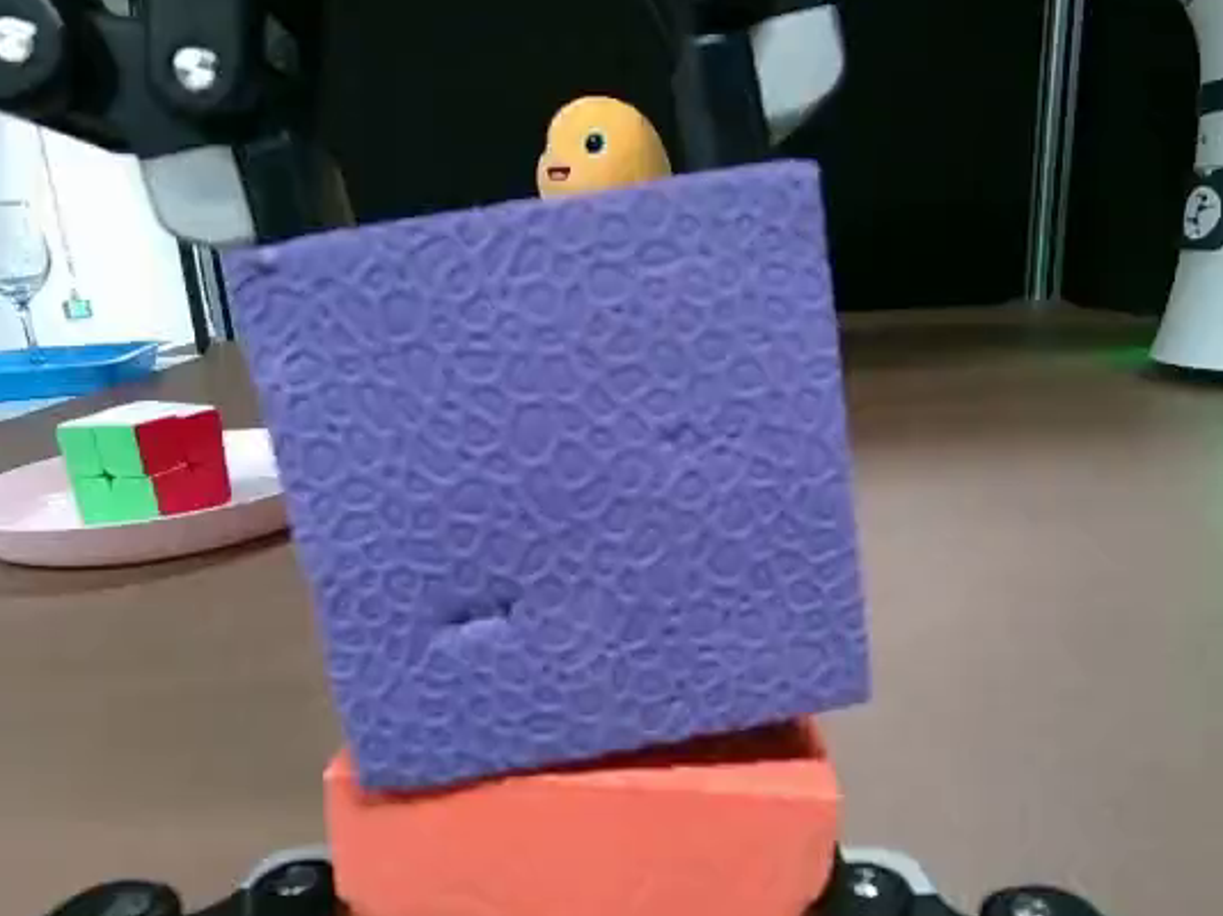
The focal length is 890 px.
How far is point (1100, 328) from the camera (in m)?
0.967
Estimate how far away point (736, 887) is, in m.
0.099
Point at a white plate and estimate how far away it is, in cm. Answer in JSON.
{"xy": [24, 498], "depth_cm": 43.7}
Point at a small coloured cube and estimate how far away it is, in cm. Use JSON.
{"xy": [145, 459], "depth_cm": 39.7}
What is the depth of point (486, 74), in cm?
114.8
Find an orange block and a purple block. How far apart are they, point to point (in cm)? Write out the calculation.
Orange block: pixel (614, 898), depth: about 9.8 cm
Purple block: pixel (557, 417), depth: about 8.5 cm
Difference across the image: about 5.2 cm
Depth difference = 9.8 - 8.5 = 1.3 cm
Distance = sqrt(difference across the image^2 + depth difference^2) = sqrt(5.2^2 + 1.3^2) = 5.4 cm
